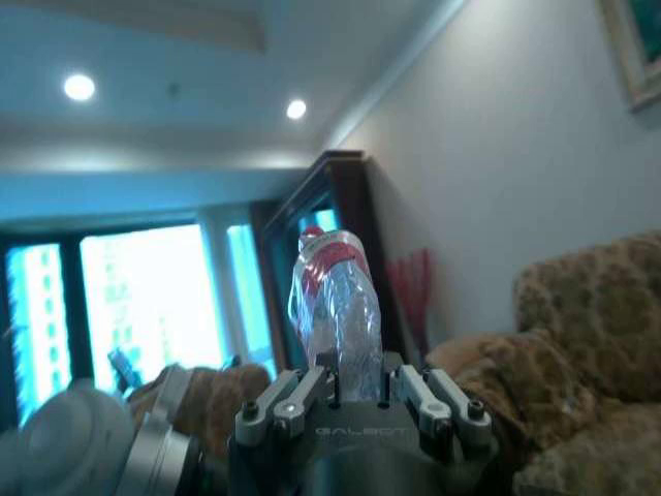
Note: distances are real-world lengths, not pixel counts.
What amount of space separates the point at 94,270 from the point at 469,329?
3804 millimetres

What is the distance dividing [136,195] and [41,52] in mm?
1331

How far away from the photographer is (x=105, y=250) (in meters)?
3.74

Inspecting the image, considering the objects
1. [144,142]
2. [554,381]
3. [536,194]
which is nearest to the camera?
[554,381]

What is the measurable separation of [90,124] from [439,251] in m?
2.75

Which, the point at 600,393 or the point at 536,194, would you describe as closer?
the point at 600,393

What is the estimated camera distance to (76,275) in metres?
3.56

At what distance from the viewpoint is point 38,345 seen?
129.88 inches

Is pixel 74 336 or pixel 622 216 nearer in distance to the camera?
pixel 622 216

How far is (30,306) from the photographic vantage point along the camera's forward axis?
3321 millimetres

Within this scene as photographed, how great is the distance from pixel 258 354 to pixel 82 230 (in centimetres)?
218.9

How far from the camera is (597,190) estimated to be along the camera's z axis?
66.27 inches

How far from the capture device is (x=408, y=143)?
269.3cm

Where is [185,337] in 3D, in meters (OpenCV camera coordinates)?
(-1.738, 0.736, 3.953)

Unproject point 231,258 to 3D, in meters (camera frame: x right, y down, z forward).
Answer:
(-1.267, 0.043, 4.225)

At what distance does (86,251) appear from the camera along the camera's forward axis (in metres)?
3.64

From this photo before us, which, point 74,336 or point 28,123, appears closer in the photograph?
point 28,123

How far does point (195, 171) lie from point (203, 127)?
11.97 inches

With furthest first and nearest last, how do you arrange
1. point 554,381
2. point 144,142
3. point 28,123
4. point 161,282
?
point 161,282 > point 144,142 > point 28,123 > point 554,381

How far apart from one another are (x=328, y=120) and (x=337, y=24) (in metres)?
1.07

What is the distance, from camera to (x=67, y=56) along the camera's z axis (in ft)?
6.59

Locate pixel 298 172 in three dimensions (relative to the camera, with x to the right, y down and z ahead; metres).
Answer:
(-0.375, -0.692, 3.766)

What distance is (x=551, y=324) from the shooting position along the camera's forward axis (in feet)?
5.27
